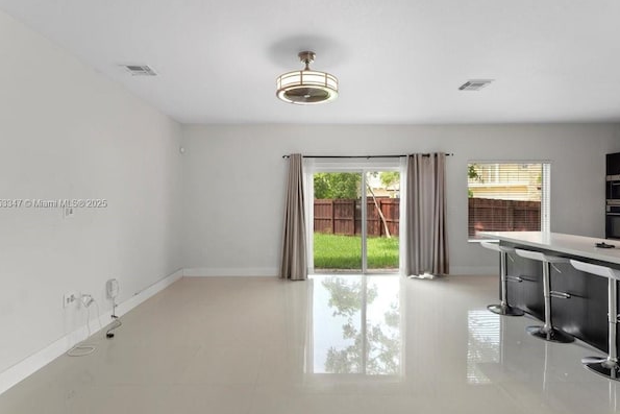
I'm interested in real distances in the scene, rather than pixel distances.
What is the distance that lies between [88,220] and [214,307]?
1769mm

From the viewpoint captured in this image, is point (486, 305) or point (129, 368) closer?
point (129, 368)

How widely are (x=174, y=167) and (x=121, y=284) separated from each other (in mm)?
2223

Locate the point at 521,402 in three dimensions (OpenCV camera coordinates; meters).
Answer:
(1.38, 1.27, 2.36)

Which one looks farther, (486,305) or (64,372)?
(486,305)

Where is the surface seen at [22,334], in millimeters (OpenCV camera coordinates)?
(-2132, 942, 2639)

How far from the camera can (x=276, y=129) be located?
6.08m

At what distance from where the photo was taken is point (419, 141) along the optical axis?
6102 mm

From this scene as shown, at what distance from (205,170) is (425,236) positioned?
12.7 ft

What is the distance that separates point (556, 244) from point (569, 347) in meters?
0.92

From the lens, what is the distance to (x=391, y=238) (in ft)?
20.4

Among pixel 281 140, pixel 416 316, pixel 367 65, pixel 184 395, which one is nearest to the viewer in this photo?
pixel 184 395

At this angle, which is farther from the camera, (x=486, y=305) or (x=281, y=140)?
(x=281, y=140)

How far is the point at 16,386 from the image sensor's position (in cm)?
252

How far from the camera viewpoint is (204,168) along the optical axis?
606cm

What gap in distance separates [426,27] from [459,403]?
8.68ft

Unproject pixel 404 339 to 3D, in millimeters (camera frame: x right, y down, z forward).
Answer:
(897, 1253, 3401)

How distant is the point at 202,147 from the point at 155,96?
1.70 m

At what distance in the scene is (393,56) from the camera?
3.22 meters

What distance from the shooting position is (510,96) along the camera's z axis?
441 centimetres

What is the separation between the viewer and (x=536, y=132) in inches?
239

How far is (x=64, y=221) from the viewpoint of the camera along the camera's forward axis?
312cm

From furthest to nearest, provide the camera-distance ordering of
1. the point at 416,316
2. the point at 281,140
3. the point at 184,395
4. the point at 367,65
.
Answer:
the point at 281,140 → the point at 416,316 → the point at 367,65 → the point at 184,395
